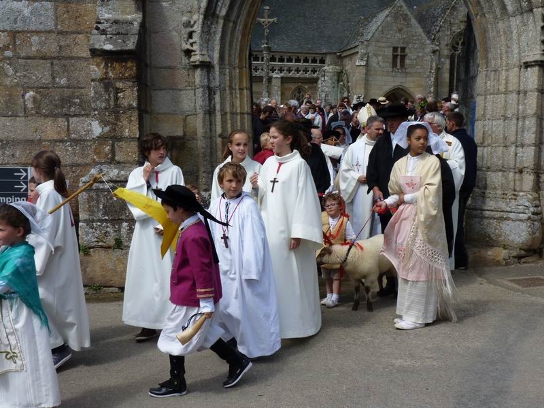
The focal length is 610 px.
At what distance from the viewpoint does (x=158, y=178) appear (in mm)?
5543

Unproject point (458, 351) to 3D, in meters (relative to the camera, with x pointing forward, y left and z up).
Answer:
(4.84, -1.48, -1.17)

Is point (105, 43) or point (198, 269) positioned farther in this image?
point (105, 43)

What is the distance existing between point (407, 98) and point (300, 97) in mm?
7077

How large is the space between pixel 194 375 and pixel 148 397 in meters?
0.47

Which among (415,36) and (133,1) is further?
(415,36)

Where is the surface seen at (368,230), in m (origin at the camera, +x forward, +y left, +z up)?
(7.05, -1.12, -0.30)

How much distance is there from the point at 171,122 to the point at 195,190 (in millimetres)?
1968

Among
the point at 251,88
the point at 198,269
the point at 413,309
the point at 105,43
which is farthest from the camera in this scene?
the point at 251,88

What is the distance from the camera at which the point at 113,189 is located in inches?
267

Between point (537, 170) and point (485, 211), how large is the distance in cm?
80

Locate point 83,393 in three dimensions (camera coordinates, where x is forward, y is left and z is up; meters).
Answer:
(4.20, 1.30, -1.30)

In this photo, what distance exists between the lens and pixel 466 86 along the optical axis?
952cm

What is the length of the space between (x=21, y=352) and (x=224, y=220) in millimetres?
1723

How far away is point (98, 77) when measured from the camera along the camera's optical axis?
6.67 metres

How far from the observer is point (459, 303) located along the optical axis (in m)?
6.16

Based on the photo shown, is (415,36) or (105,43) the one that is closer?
(105,43)

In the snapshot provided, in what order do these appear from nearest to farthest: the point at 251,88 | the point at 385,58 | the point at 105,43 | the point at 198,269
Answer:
the point at 198,269
the point at 105,43
the point at 251,88
the point at 385,58

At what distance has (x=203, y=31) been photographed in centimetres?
712

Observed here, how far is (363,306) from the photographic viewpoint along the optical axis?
20.6 ft

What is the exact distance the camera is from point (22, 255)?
3.63m

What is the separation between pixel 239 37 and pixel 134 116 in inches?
64.6

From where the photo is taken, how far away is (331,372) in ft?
14.6
